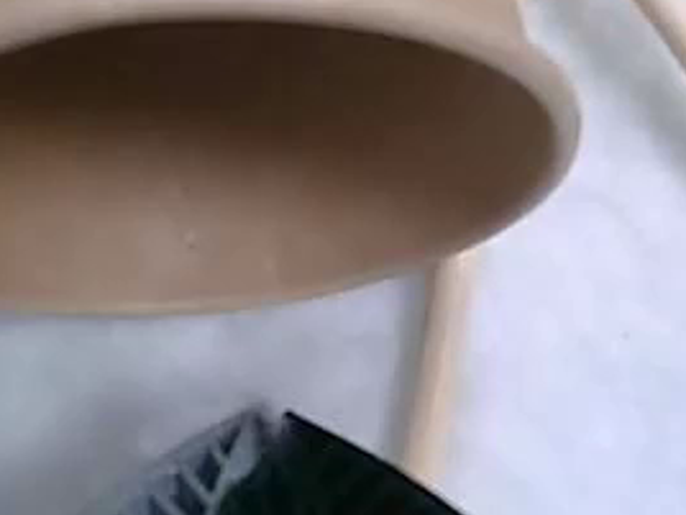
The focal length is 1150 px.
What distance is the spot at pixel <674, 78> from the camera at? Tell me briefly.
About 5.6 inches.
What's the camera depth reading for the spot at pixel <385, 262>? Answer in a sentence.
The spot at pixel <385, 262> sits about 5.3 inches away.
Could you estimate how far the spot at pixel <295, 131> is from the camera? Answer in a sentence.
I'd estimate 5.6 inches.
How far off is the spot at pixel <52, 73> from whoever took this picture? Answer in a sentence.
The depth is 5.6 inches.
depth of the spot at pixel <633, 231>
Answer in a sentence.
It's about 5.5 inches away.
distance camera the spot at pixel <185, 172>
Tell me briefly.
5.7 inches.
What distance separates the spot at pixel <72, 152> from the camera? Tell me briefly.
Roughly 5.6 inches.
